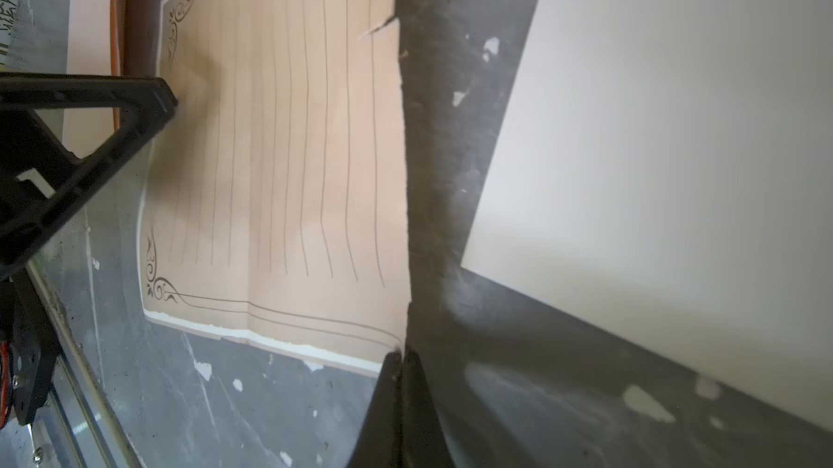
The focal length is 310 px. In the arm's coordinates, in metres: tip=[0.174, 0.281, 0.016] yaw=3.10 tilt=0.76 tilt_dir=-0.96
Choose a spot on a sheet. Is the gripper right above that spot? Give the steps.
Sheet: pixel (271, 241)
Spot straight below the gripper: (412, 358)
Gap right in the image ≈ -0.061 m
Gap up in the image ≈ 0.034 m
Image right, in the arm's axes = (cos(yaw), sin(yaw)) = (cos(3.10), sin(3.10)) = (-0.999, 0.042)
Image up, in the arm's axes = (-sin(yaw), cos(yaw)) = (-0.042, -0.999)
Move = gap right · image right + gap up · image up = -0.061 · (-0.999, 0.042) + 0.034 · (-0.042, -0.999) = (0.060, -0.037) m
New position = tip + move = (0.174, 0.281) + (0.060, -0.037) = (0.234, 0.244) m
Distance to move = √(0.060² + (-0.037)²) = 0.070 m
Lined up (within 0.02 m)? 0.070 ≥ 0.02, so no
